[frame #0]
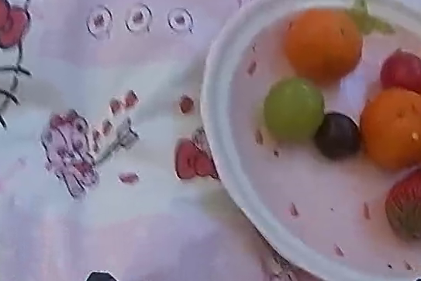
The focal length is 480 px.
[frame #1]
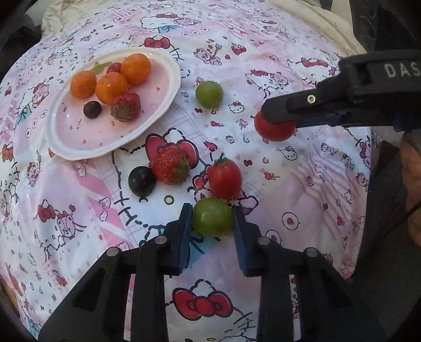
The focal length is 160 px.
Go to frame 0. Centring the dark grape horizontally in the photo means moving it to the left.
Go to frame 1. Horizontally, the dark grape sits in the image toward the left.
